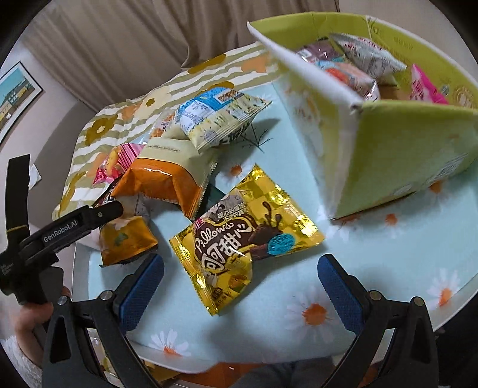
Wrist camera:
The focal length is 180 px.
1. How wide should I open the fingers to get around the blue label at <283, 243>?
1.5 cm
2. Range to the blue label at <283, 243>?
13.0 cm
